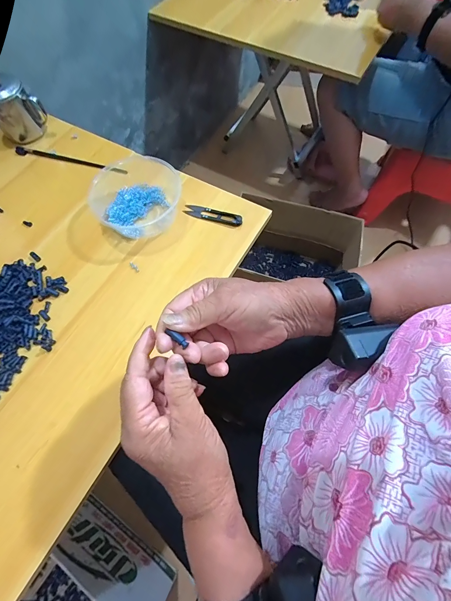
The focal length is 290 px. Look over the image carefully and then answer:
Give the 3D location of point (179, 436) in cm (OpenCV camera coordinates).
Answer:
(-3.4, 10.1, 21.3)

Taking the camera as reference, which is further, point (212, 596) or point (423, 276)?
point (423, 276)

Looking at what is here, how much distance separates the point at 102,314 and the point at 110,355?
0.062m

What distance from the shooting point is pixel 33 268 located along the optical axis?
456 mm

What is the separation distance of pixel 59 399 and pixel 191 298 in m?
0.254

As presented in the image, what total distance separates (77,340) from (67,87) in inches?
25.77

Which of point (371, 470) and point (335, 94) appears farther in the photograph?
point (335, 94)

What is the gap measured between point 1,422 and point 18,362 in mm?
76

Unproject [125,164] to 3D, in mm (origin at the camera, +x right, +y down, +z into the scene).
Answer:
(-189, -256, 546)

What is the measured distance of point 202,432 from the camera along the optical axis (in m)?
0.221

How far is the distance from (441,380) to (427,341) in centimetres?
3.5

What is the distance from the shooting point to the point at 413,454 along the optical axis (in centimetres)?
18.2

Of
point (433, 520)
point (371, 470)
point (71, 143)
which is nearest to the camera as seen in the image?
point (433, 520)

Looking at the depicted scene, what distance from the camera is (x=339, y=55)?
0.791 meters

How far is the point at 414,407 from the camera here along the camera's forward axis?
192 millimetres

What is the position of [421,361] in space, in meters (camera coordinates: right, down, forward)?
(0.136, 0.042, 0.201)

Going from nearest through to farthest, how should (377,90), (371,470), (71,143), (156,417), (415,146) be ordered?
1. (371,470)
2. (156,417)
3. (71,143)
4. (377,90)
5. (415,146)

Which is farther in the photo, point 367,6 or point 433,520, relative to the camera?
point 367,6

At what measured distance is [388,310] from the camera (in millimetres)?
274

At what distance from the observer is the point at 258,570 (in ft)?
0.672

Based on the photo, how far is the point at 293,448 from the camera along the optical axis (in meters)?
0.285

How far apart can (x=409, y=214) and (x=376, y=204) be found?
0.493ft

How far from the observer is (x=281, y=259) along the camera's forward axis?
40.08 inches
